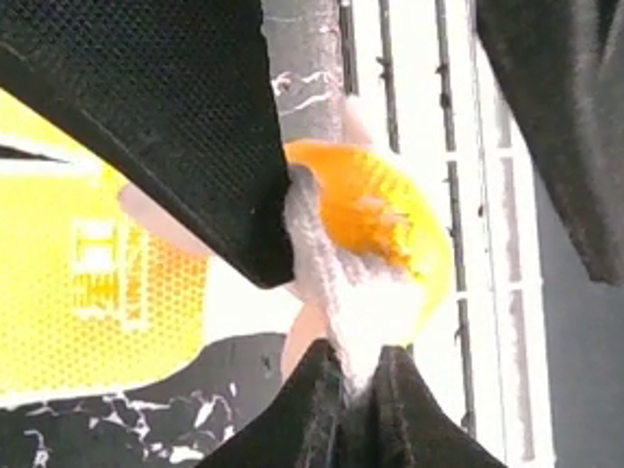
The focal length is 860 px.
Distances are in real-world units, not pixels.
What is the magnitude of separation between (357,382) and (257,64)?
6.3 centimetres

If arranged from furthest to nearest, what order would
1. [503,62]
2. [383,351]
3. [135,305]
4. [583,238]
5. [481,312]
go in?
[481,312], [135,305], [383,351], [583,238], [503,62]

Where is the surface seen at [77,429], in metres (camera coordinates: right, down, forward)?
(-0.101, 0.085, 0.374)

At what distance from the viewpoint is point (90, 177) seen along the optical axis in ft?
1.229

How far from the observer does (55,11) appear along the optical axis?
0.126m

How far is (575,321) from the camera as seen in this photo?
1.420ft

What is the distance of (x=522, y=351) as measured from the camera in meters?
0.425

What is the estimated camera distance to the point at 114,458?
377mm

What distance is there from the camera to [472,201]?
423mm

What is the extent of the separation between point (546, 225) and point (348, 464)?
13.26 inches

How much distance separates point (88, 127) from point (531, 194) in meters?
0.333

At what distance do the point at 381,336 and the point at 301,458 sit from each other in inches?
1.92

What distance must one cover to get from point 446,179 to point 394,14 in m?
0.085

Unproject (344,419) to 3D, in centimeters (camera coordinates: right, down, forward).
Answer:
(0.5, 2.6, 12.0)

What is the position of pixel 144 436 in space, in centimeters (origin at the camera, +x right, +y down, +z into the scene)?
(-7.3, 9.0, 38.0)

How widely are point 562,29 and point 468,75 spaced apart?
1.141 feet

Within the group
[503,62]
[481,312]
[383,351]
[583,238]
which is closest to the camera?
[503,62]

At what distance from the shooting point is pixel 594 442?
1.417 feet

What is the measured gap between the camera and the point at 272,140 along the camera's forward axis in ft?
0.526

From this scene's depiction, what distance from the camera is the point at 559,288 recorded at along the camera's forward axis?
432mm

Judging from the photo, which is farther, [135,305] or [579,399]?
[579,399]

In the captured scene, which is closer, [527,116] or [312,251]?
[527,116]

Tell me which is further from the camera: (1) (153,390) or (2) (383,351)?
(1) (153,390)
